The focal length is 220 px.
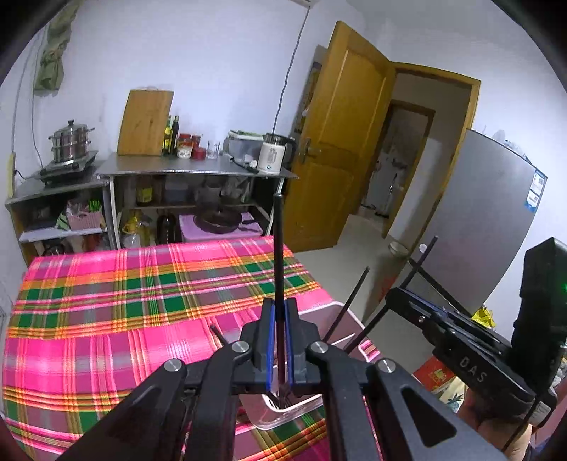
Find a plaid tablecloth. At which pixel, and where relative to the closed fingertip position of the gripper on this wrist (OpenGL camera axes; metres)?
(106,301), offset (-0.335, -0.069, -0.179)

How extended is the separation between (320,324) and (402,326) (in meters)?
1.088

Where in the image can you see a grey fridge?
[478, 220]

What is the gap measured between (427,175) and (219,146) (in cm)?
248.8

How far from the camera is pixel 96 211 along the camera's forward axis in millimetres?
811

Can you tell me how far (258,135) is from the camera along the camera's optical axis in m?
1.321

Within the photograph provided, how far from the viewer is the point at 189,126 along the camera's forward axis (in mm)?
1214

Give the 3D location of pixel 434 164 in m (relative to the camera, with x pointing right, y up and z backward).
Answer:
(1.946, 1.060, -2.108)

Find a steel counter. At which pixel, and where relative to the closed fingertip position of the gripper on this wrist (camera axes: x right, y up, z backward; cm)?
[198,168], offset (-44.2, 46.0, -93.0)

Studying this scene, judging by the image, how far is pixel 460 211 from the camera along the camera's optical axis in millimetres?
747

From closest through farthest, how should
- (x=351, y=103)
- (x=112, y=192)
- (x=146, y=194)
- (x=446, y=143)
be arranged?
(x=112, y=192)
(x=146, y=194)
(x=351, y=103)
(x=446, y=143)

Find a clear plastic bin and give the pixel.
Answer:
(319,312)

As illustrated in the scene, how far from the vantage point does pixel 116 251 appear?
42.7 centimetres

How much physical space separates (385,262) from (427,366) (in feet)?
4.783

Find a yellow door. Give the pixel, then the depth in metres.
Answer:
(340, 142), 1.490 metres

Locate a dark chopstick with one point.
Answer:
(278, 248)

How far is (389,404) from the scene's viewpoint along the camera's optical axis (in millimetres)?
45

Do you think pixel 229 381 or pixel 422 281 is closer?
pixel 229 381

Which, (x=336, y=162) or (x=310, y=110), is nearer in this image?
(x=310, y=110)

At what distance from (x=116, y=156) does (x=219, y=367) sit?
1.487 metres

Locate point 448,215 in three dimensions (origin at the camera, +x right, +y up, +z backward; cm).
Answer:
(79.8, 15.4, -80.7)

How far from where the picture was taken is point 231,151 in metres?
1.372

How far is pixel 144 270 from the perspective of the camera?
0.413m
